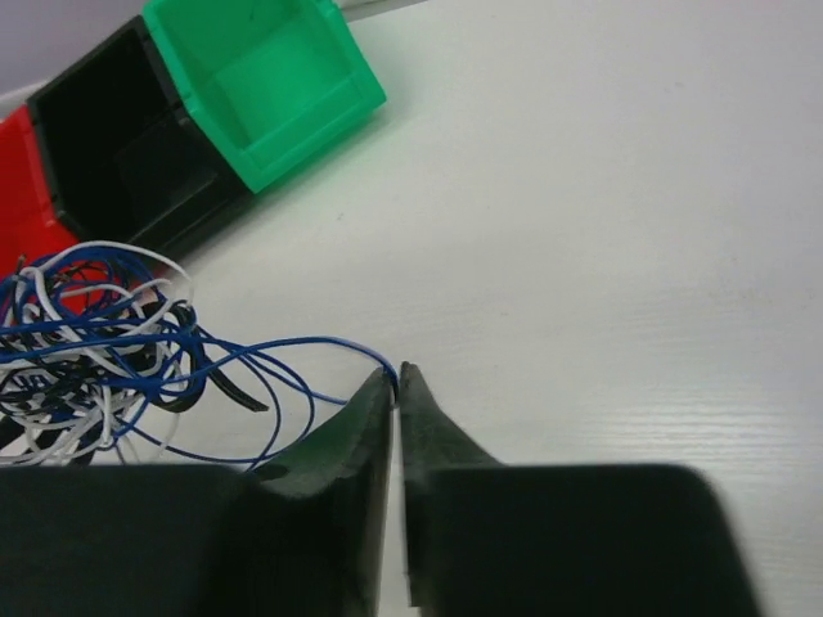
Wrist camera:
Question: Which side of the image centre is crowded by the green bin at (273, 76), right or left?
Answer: left

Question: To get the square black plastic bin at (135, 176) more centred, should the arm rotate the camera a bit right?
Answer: no

